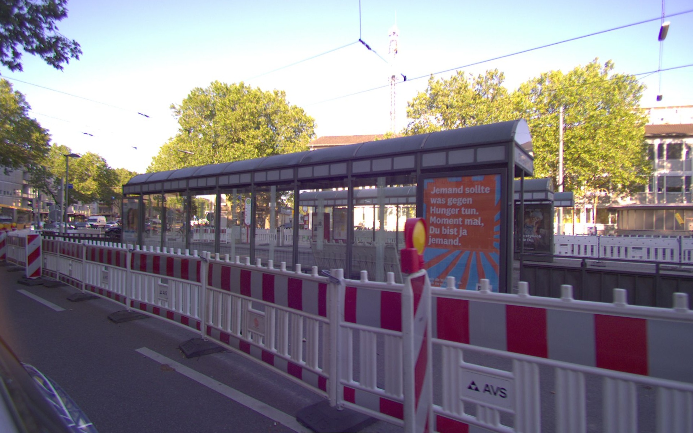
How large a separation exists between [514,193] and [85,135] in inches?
817

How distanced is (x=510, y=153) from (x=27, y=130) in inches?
2433

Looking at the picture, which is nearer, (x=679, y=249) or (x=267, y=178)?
(x=267, y=178)

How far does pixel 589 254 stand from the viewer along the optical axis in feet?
43.1

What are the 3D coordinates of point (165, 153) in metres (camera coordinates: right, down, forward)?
(-36.14, -12.30, 73.89)

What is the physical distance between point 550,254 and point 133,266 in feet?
19.2

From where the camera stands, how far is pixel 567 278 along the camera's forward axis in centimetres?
453

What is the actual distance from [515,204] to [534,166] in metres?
1.92

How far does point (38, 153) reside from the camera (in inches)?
1896

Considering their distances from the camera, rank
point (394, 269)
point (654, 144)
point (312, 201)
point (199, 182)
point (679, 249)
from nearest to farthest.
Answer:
point (394, 269), point (199, 182), point (679, 249), point (312, 201), point (654, 144)

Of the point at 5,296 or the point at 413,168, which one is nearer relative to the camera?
the point at 413,168

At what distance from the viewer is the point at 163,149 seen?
74780 millimetres

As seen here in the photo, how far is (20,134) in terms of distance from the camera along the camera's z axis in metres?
46.8

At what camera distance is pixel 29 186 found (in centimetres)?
7428

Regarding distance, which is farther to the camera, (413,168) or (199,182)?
(199,182)

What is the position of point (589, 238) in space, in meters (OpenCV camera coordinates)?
(9.12, 0.83, 13.22)

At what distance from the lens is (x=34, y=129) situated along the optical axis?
48.3 meters

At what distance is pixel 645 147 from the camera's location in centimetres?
3690

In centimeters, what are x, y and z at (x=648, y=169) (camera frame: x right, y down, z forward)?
(2880, -419, 3380)

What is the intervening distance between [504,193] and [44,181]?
93.9 meters

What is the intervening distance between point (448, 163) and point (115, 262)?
18.1 ft

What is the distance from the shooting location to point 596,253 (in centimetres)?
1302

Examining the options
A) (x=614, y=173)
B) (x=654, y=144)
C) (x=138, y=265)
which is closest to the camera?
(x=138, y=265)
